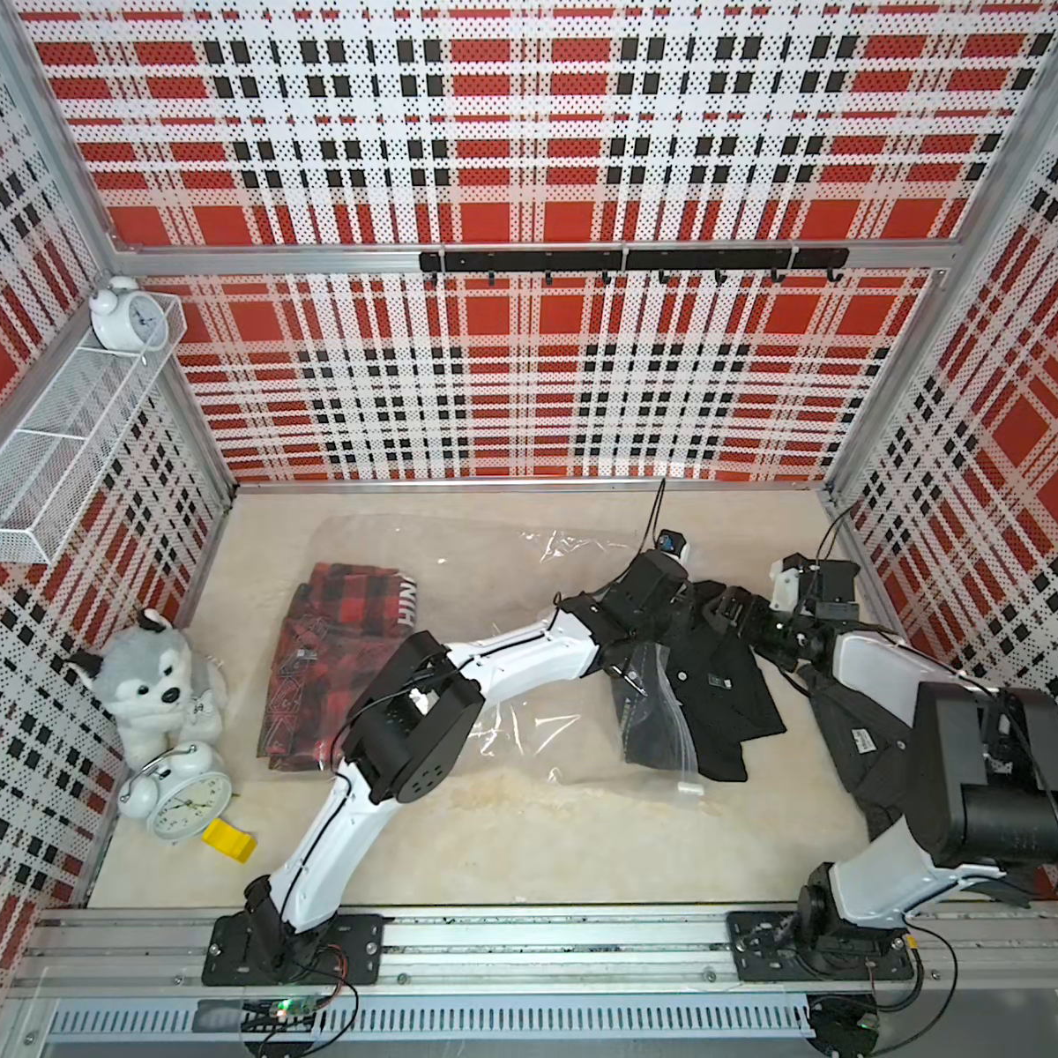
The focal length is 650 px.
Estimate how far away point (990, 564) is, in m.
0.895
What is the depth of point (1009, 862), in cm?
48.2
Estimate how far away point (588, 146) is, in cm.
82.4
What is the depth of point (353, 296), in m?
0.985
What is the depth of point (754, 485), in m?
1.274
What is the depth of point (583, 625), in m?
0.695
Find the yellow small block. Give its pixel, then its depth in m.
(225, 838), 0.815 m
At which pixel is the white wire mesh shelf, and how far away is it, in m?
(24, 508), 0.694 m
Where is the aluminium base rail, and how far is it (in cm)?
(451, 978), 74.2 cm
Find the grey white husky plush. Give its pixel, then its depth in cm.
(162, 694), 78.2 cm
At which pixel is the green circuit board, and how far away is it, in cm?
(301, 1009), 70.0 cm
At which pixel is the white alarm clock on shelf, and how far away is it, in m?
(124, 316), 0.813 m
